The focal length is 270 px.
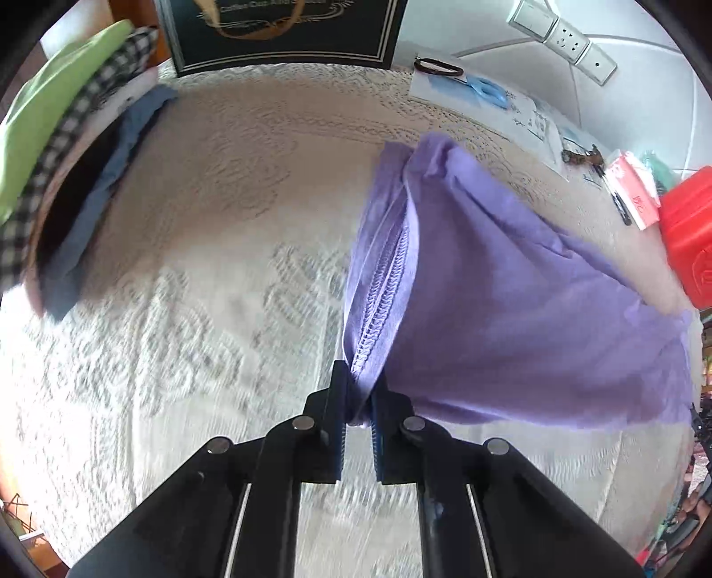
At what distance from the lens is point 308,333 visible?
6.14 inches

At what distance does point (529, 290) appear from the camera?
0.523 ft

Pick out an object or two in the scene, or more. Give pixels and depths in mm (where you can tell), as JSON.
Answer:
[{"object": "lace cover", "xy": [200, 334]}, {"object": "dark box", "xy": [285, 35]}, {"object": "purple cloth", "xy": [511, 311], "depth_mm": 154}, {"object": "red case", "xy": [689, 231]}]

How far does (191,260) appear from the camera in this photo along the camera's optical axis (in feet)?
0.517

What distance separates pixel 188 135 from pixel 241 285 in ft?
0.554

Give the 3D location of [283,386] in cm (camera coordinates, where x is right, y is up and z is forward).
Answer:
(-4.1, -4.9, 14.7)

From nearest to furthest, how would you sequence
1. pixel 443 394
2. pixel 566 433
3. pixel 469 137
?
pixel 443 394, pixel 566 433, pixel 469 137

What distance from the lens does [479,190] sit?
17.4cm

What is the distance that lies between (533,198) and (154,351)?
1.104 ft

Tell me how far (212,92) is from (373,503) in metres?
0.397

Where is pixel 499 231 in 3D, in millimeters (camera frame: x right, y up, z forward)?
(101, 48, 168)

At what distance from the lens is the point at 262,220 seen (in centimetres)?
17.0

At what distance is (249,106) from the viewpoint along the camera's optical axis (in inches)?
7.85

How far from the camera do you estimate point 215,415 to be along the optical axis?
136 millimetres

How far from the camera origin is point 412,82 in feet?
0.762

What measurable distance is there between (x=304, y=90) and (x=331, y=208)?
155 mm

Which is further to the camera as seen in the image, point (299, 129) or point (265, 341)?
point (299, 129)

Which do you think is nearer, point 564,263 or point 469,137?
point 564,263
